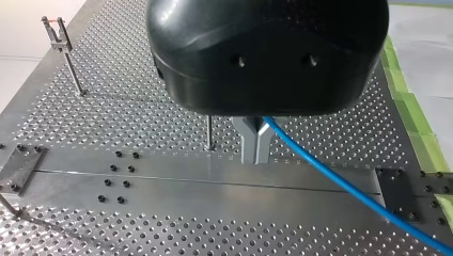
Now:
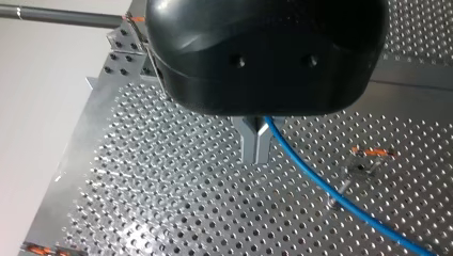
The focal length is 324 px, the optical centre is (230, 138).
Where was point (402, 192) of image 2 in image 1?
out of view
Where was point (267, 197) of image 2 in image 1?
out of view
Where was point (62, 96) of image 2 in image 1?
out of view
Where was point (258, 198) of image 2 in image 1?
out of view
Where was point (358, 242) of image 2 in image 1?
out of view
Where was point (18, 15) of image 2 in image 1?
out of view
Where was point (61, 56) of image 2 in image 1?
out of view
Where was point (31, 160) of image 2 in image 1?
out of view
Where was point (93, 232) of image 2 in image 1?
out of view
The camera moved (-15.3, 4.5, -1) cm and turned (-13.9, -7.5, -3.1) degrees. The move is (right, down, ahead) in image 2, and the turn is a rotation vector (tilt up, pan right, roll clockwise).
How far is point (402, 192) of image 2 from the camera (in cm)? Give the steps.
Match in image 1: out of view, so can't triangulate
Estimated depth ≈ 45.4 cm
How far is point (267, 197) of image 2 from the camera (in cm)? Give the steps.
Match in image 1: out of view, so can't triangulate
Estimated depth ≈ 46.1 cm
